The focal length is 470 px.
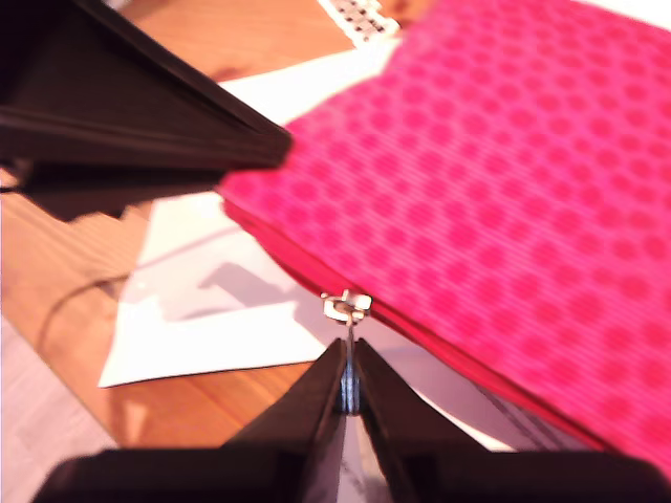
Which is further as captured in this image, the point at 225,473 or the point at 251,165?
the point at 251,165

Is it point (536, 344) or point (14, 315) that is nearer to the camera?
point (536, 344)

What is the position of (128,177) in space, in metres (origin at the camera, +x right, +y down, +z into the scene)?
(-0.060, -0.021, 0.133)

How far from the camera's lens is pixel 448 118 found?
110 mm

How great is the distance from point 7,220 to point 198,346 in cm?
20.6

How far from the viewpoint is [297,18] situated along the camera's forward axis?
0.350 metres

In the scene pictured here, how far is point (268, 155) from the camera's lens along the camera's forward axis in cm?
11.9

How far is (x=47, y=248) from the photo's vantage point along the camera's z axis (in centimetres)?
28.5

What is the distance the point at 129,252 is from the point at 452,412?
0.190m

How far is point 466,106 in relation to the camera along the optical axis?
111mm

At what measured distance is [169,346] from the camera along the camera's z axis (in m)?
0.212

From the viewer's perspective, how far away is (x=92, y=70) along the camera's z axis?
0.390 feet

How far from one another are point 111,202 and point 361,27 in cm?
23.6

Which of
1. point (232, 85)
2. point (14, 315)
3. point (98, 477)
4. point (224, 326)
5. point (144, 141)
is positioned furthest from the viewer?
point (232, 85)

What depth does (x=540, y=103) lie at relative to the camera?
0.108 meters

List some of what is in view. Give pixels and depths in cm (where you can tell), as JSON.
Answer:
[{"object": "zip bag", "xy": [524, 178], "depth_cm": 10.1}, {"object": "red-taped zipper", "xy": [440, 352]}, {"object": "small metal slider", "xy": [346, 306]}]

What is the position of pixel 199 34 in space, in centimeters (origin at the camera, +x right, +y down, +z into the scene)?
(-11.6, -18.0, 38.9)
